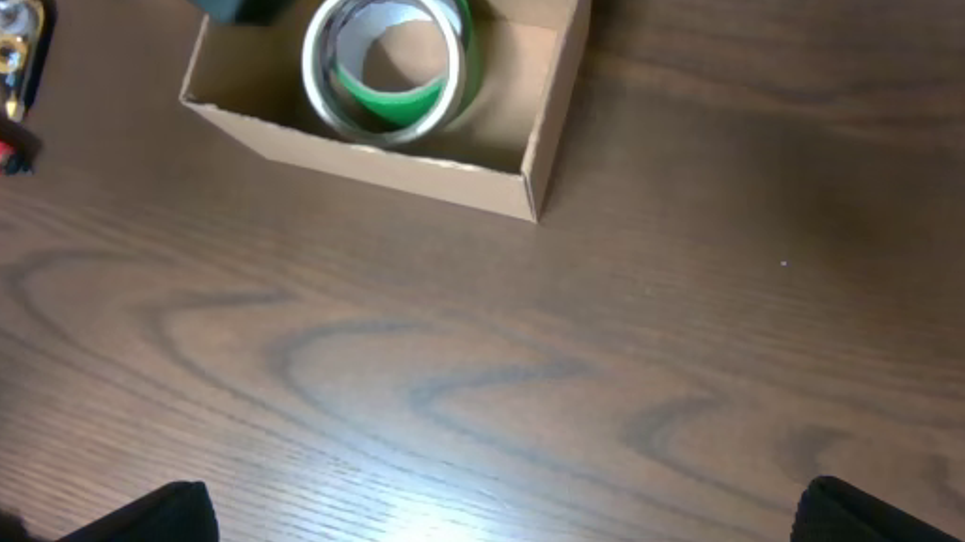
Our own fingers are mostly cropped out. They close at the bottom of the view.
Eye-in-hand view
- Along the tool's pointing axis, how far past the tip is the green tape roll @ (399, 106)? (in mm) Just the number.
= 309
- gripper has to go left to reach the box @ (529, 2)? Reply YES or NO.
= NO.
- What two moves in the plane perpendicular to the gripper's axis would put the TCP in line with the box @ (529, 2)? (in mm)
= 16 to the right / 84 up
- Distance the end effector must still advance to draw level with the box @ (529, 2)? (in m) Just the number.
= 0.358
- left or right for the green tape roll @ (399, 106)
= left
